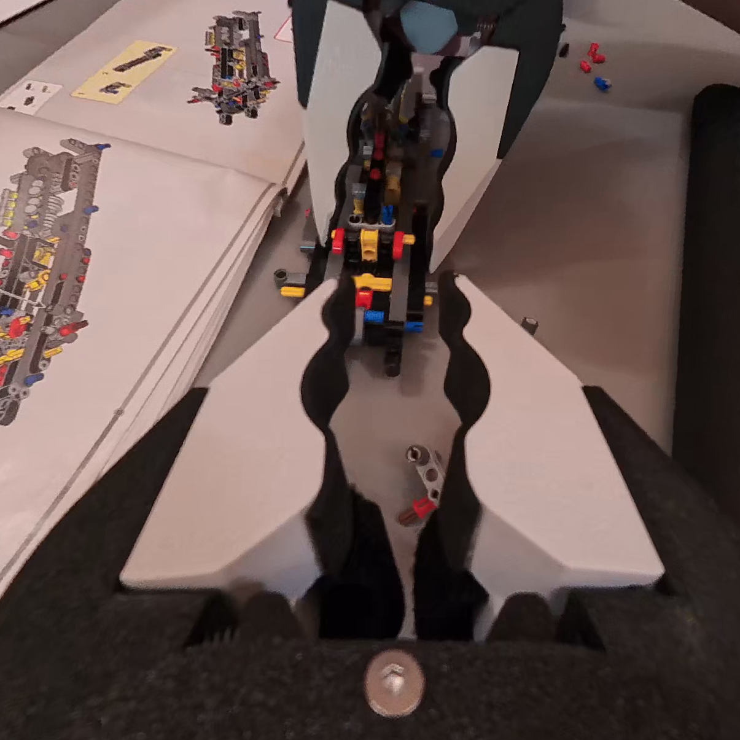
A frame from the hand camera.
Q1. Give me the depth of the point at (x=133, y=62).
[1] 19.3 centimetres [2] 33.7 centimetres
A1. [2]

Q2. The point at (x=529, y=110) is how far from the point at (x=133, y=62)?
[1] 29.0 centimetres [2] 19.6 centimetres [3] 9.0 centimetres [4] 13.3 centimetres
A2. [1]

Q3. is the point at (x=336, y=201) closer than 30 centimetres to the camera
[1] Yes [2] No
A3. [1]

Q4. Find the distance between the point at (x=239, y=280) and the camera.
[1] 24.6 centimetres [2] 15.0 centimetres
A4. [1]

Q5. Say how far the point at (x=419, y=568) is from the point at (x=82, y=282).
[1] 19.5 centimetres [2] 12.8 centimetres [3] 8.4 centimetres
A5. [1]

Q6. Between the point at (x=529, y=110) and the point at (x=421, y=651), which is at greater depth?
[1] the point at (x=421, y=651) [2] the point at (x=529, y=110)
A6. [2]

